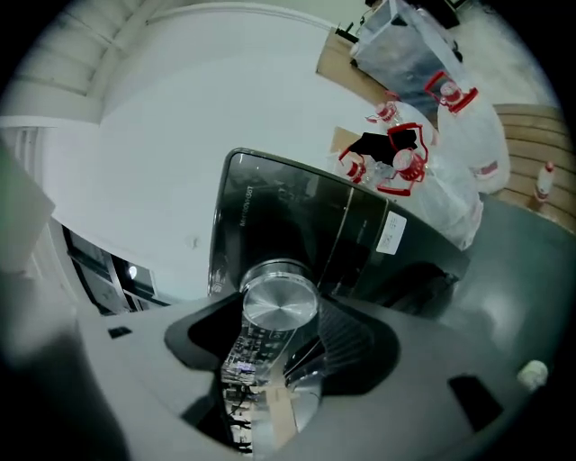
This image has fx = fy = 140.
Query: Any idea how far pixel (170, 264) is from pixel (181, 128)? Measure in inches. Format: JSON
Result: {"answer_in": 38.9}
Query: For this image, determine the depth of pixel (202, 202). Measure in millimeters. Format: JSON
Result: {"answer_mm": 781}
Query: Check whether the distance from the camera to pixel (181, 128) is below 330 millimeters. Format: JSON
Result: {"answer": false}
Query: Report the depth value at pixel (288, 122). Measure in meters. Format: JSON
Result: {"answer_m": 0.680}
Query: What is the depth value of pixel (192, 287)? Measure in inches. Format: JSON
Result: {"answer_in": 54.4}
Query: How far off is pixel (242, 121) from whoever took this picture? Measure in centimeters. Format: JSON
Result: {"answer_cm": 64.8}
